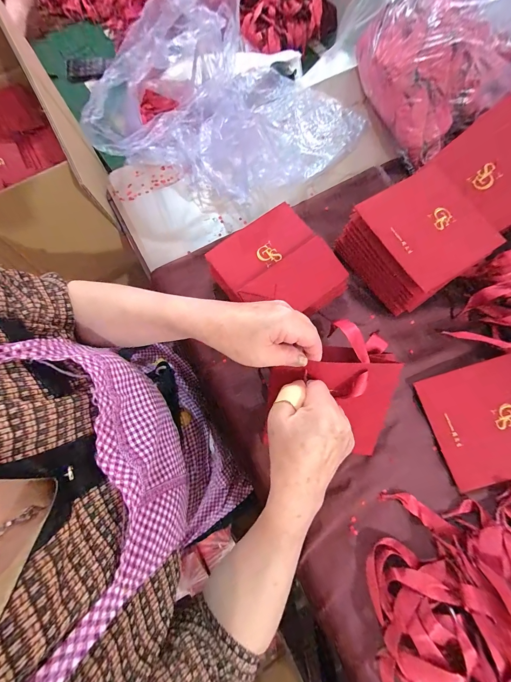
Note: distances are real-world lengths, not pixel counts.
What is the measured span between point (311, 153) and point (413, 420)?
1.452 ft

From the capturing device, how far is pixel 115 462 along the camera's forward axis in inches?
8.90

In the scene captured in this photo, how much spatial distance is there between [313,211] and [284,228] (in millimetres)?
98

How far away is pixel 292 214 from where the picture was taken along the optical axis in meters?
0.383

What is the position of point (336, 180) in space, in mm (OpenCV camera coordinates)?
(134, -264, 458)

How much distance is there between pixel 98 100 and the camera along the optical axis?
355 mm

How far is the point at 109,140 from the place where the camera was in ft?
1.373

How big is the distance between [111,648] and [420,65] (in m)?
0.705

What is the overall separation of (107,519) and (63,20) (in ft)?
4.838

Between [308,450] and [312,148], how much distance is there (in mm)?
475

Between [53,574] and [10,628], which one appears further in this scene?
[53,574]

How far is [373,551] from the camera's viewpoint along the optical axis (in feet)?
1.061

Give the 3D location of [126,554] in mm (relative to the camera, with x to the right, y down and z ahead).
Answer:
(-98, 162, 212)

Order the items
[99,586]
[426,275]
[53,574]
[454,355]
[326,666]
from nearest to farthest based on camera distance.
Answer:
[53,574], [99,586], [426,275], [454,355], [326,666]

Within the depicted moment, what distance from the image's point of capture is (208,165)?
0.429 m

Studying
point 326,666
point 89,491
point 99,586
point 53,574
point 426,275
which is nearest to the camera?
point 53,574

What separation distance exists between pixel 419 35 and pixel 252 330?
0.496 meters

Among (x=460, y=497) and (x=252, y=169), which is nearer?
(x=460, y=497)

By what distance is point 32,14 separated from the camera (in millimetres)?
904

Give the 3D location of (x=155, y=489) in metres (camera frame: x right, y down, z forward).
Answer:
(-0.094, 0.140, 0.262)

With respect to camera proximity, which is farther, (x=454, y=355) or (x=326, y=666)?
(x=326, y=666)

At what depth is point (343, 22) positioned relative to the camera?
0.651 metres

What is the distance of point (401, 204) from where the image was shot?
35.2 cm
